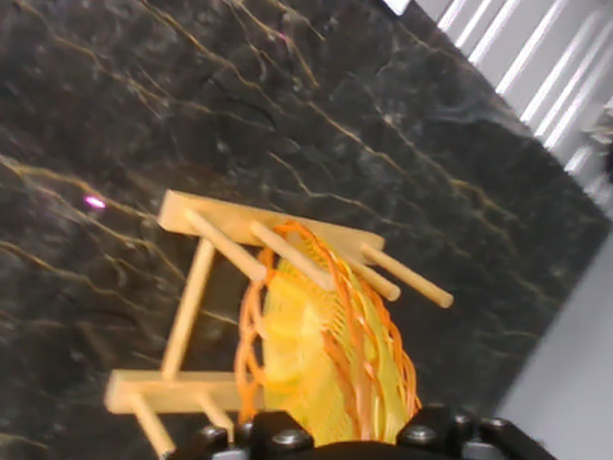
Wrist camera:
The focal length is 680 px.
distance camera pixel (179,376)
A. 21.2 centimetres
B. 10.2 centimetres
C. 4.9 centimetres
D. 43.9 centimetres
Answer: D. 43.9 centimetres
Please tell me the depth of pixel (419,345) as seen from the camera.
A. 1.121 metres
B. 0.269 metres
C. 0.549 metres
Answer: C. 0.549 metres
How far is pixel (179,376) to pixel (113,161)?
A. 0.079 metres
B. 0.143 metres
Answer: B. 0.143 metres
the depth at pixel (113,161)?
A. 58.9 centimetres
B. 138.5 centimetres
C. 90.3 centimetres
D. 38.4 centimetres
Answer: D. 38.4 centimetres
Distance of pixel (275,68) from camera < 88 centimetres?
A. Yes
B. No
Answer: A. Yes
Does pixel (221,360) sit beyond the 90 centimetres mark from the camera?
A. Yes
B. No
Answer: B. No
